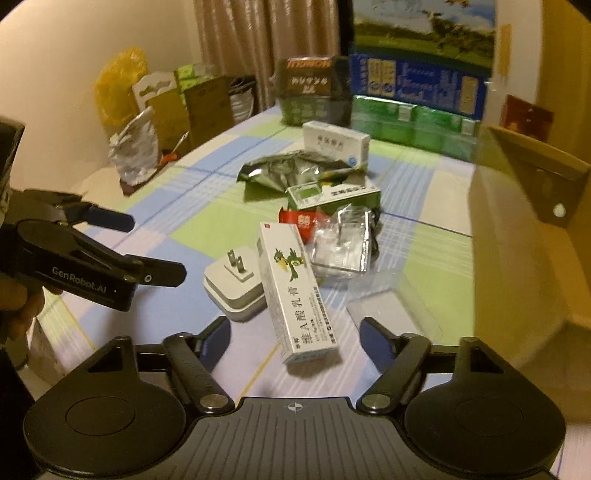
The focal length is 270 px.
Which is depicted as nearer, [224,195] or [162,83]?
[224,195]

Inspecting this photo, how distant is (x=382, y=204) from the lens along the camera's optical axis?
0.363 metres

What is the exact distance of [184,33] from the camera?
1.270 metres

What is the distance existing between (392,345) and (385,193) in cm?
33.1

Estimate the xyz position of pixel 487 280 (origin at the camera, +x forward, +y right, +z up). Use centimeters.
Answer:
(21.1, 17.9, -2.2)

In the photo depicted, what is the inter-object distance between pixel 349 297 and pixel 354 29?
487 millimetres

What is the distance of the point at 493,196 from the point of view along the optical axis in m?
0.224

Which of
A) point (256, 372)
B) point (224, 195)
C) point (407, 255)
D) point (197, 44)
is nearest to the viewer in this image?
point (256, 372)

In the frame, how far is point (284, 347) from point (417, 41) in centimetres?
52.3

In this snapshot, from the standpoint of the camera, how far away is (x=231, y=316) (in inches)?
9.58

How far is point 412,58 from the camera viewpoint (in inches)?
14.64

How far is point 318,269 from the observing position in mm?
264

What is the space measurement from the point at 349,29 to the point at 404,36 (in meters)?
0.991

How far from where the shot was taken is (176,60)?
1.334 m

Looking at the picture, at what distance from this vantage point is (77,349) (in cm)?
22.0

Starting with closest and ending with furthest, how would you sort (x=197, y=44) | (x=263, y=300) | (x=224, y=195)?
(x=263, y=300)
(x=224, y=195)
(x=197, y=44)

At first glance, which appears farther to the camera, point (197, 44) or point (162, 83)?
point (197, 44)

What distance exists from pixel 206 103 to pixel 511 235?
1.275 m

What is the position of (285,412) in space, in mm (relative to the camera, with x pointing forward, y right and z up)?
(55, -2, -35)

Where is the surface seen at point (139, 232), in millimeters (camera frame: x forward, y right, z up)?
(364, -227, 37)

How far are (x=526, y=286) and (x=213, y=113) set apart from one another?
1.336 metres

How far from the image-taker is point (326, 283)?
0.274 metres

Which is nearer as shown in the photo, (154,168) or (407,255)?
(407,255)
